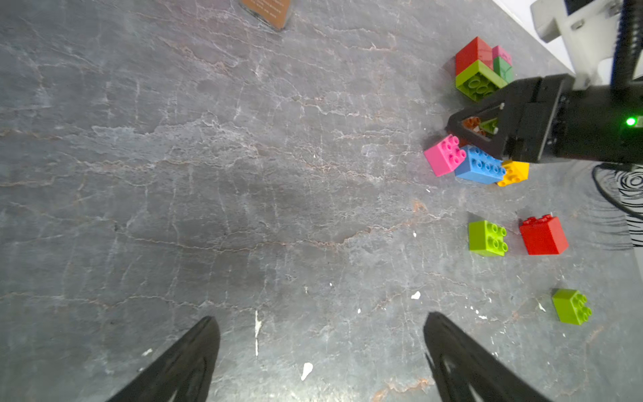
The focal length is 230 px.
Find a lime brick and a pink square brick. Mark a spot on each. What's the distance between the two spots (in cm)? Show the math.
Lime brick: at (568, 299), depth ≈ 29.6 cm
Pink square brick: at (445, 155), depth ≈ 24.3 cm
Gap across the image ≈ 25.3 cm
Depth gap = 29.6 - 24.3 = 5.3 cm
Straight-line distance = √(gap across the image² + depth gap²) = √(25.3² + 5.3²) = 25.8 cm
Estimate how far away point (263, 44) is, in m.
0.197
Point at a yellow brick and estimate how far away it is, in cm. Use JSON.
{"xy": [516, 175], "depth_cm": 28.5}
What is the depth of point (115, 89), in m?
0.144
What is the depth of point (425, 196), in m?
0.245
